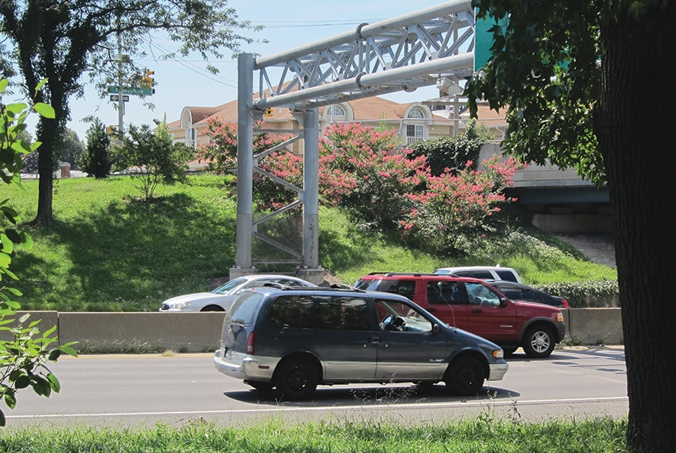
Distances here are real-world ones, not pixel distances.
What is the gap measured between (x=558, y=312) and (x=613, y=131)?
12.2m

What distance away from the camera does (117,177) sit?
42.7m

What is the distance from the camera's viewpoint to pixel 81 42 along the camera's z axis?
29344mm

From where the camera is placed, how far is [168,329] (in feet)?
57.8

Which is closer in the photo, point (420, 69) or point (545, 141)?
point (545, 141)

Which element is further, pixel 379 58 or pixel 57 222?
pixel 57 222

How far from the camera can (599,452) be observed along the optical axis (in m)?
7.02

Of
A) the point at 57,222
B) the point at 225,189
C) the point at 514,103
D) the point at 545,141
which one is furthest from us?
the point at 225,189

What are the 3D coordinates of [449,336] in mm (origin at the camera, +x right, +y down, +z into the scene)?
(1748, 1730, 12570)

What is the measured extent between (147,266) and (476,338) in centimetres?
1793

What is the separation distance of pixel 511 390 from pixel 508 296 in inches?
284

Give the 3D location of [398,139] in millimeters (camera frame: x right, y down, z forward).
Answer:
(2994, -4319, 39750)

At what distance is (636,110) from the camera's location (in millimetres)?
6492

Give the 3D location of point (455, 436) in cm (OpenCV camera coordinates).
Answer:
(118, 211, 804)

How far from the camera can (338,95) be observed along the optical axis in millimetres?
22828

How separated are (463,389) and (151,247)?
19676mm

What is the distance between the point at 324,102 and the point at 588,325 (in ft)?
32.5

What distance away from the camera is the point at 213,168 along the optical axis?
33625 mm

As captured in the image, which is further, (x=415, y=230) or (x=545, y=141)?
(x=415, y=230)

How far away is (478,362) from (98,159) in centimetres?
3459

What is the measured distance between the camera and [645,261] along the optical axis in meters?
6.46

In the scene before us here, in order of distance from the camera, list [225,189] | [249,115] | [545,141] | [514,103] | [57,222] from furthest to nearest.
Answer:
[225,189], [57,222], [249,115], [545,141], [514,103]

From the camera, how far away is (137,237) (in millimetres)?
30609
